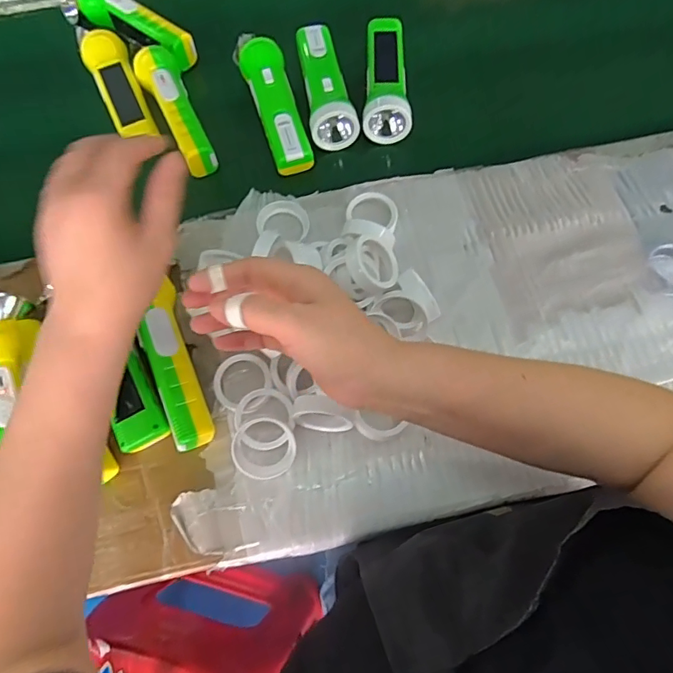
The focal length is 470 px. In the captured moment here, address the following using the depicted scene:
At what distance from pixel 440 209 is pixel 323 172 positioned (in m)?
0.153

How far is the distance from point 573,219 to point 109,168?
17.05 inches

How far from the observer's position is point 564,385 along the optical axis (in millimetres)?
296

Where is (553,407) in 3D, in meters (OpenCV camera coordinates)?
(0.132, 0.043, 0.288)

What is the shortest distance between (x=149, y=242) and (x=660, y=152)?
52.8cm

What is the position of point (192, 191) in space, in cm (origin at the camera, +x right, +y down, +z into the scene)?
(-16.4, -16.6, 54.2)

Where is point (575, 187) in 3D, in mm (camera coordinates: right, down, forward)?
(252, -157, 500)

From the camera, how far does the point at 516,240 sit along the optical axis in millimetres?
483

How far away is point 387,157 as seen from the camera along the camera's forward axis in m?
0.565

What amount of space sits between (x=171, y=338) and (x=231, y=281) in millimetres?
133

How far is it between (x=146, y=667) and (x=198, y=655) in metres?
0.071

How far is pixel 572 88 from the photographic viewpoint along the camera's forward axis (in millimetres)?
849

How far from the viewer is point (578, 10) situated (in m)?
0.759

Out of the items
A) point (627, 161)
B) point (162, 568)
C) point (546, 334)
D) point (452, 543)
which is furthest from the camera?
point (627, 161)

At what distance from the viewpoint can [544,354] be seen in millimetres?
452

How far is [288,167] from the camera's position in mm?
504

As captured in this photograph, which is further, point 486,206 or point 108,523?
point 486,206

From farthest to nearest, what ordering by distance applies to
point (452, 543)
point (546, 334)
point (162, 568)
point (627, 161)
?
point (627, 161), point (546, 334), point (162, 568), point (452, 543)

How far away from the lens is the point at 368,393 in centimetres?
28.8

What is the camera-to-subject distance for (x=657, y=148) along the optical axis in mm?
510

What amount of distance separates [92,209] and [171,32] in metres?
0.360

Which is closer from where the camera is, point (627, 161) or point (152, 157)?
point (152, 157)
